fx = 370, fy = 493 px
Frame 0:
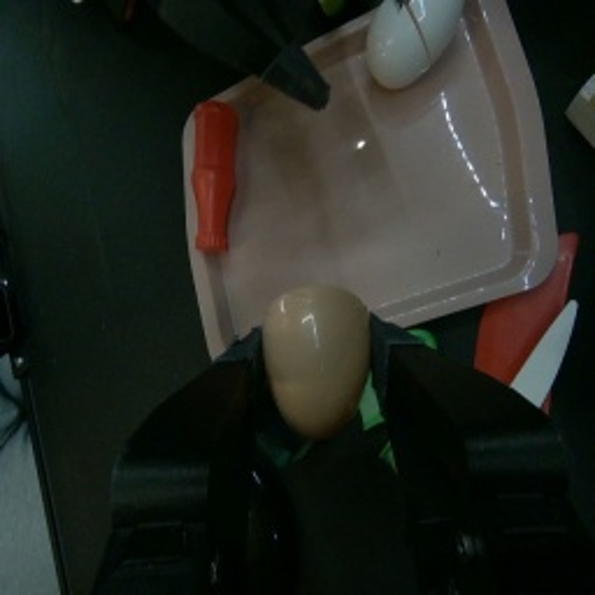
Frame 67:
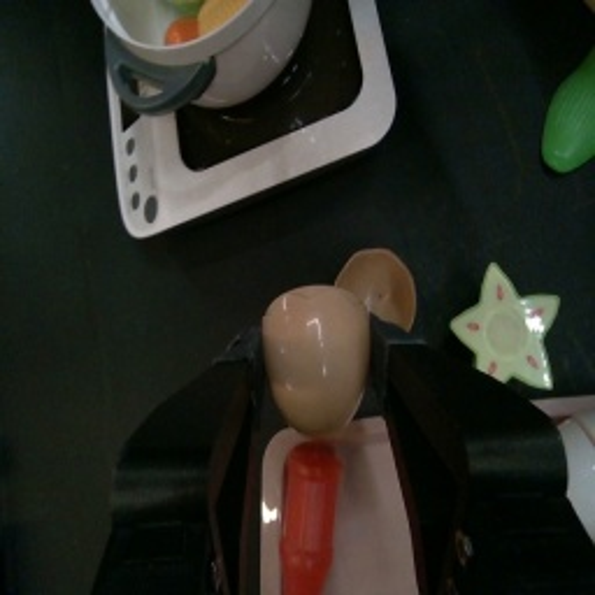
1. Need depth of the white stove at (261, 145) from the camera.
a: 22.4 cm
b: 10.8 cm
a
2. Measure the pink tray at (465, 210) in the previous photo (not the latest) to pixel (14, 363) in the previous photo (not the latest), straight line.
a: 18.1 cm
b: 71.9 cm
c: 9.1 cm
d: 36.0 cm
d
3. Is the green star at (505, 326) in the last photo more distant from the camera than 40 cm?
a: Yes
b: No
b
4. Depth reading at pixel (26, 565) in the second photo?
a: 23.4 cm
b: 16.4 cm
a
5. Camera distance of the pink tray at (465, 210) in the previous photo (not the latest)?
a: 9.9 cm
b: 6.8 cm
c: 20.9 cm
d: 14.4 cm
c
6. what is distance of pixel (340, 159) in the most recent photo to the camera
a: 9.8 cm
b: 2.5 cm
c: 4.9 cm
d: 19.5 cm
d
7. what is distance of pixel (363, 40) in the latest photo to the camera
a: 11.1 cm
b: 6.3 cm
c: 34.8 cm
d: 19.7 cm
d
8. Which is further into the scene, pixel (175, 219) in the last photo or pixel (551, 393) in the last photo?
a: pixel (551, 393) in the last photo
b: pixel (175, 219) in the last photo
b
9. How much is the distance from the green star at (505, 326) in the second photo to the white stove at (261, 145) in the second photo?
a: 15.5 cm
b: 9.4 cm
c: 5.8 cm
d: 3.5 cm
a
